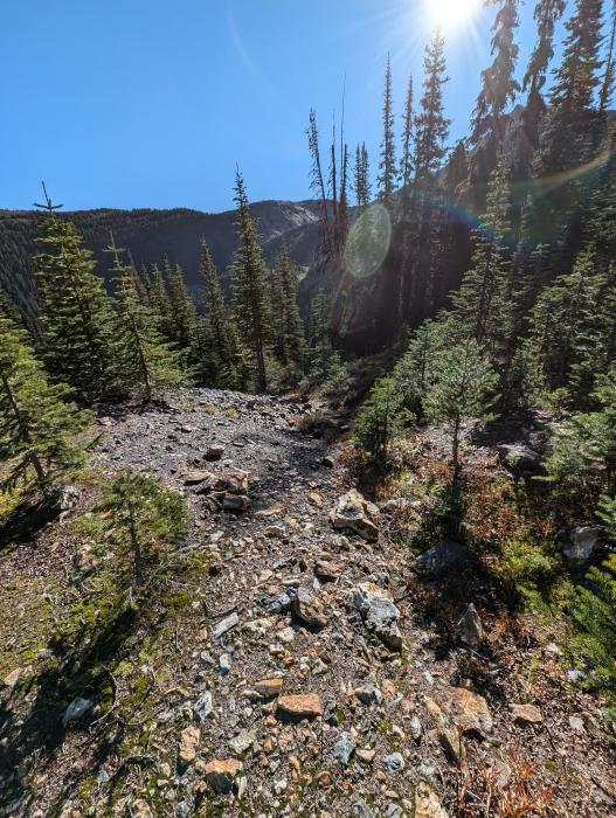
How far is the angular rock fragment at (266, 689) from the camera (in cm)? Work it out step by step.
Edge pixels: (254, 688), (282, 688)
Physical size ≈ 37.2 cm
Apparent size = 282 - 254 = 28 px
Focal length ≈ 340 px
Distance = focal length · physical size / apparent size = 340 · 37.2 / 28 = 451.7 cm
